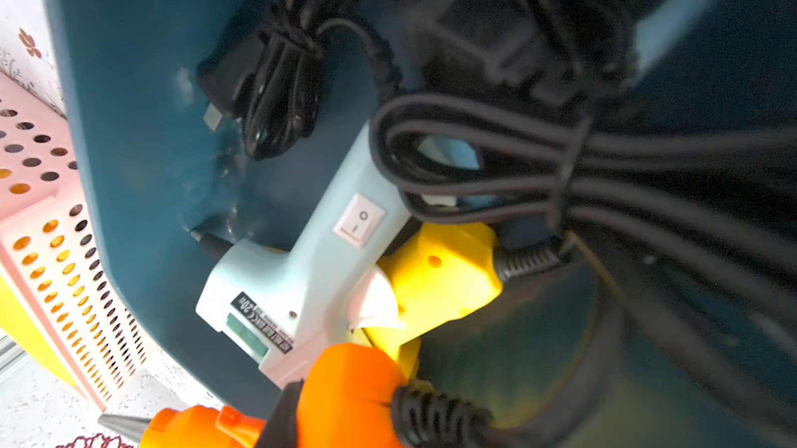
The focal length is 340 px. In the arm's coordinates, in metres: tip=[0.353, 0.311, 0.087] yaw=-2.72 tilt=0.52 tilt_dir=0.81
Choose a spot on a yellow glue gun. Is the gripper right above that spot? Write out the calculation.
Yellow glue gun: at (442, 277)
Spot straight below the gripper: (409, 302)
Gap right in the picture ≈ 0.009 m
Gap up in the picture ≈ 0.013 m
Picture right, in the arm's axes = (cos(yaw), sin(yaw)) = (cos(-2.72), sin(-2.72)) = (-0.912, -0.409)
Picture up, in the arm's axes = (-sin(yaw), cos(yaw)) = (0.409, -0.912)
Move = gap right · picture right + gap up · picture up = 0.009 · (-0.912, -0.409) + 0.013 · (0.409, -0.912) = (-0.003, -0.016) m
New position = tip + move = (0.353, 0.311) + (-0.003, -0.016) = (0.350, 0.295) m
Length of the move = √((-0.003)² + (-0.016)²) = 0.016 m
Lined up (within 0.02 m)? 0.016 < 0.02, so yes
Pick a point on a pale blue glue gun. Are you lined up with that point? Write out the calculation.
Pale blue glue gun: at (295, 292)
Spot straight below the gripper: (409, 302)
Gap right in the picture ≈ -0.035 m
Gap up in the picture ≈ 0.006 m
Picture right, in the arm's axes = (cos(yaw), sin(yaw)) = (cos(-2.72), sin(-2.72)) = (-0.912, -0.409)
Picture up, in the arm's axes = (-sin(yaw), cos(yaw)) = (0.409, -0.912)
Move = gap right · picture right + gap up · picture up = -0.035 · (-0.912, -0.409) + 0.006 · (0.409, -0.912) = (0.034, 0.009) m
New position = tip + move = (0.353, 0.311) + (0.034, 0.009) = (0.387, 0.320) m
Length of the move = √(0.034² + 0.009²) = 0.035 m
Lined up (within 0.02 m)? 0.035 ≥ 0.02, so no
